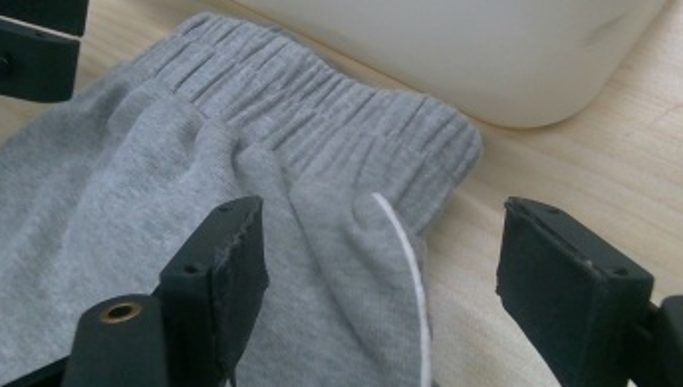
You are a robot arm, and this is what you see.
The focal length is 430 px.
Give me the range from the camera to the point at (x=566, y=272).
approx. 7.4 centimeters
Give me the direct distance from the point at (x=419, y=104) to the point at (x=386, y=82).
approx. 6.6 centimeters
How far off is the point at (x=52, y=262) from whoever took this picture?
approx. 15.3 centimeters
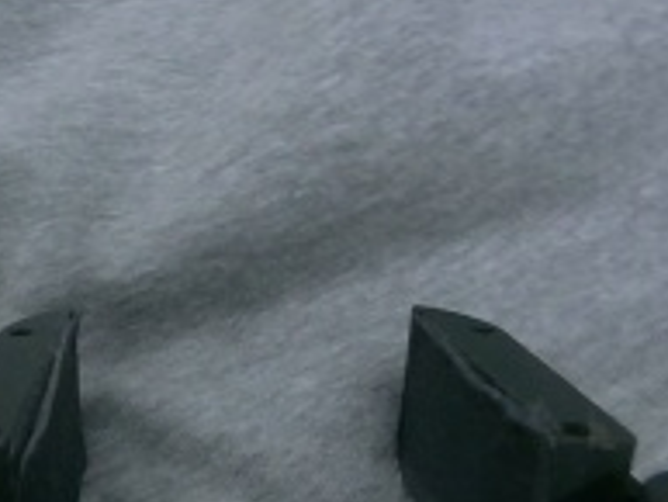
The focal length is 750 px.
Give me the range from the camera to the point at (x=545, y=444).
approx. 7.1 centimeters
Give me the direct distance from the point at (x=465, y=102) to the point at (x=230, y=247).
approx. 5.0 centimeters
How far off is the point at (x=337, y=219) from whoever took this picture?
approx. 11.1 centimeters
